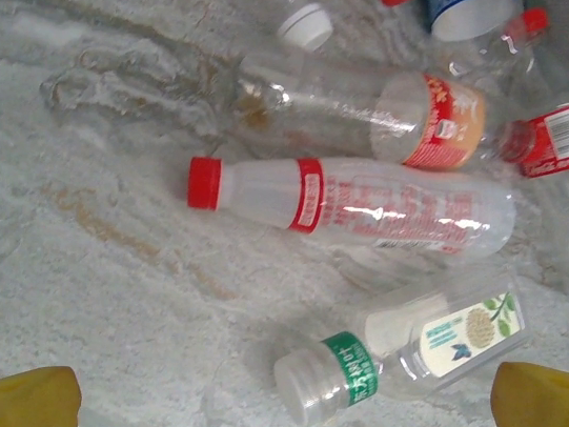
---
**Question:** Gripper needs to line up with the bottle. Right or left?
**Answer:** Right.

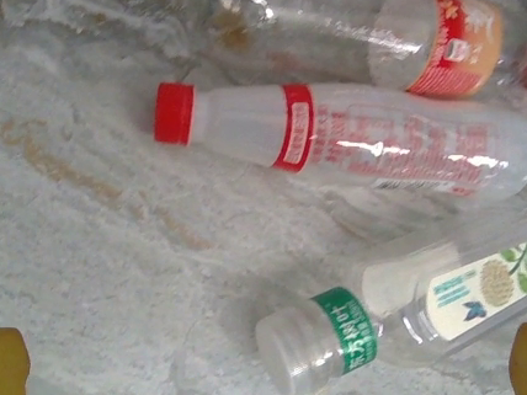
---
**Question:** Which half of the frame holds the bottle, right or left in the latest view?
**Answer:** Right.

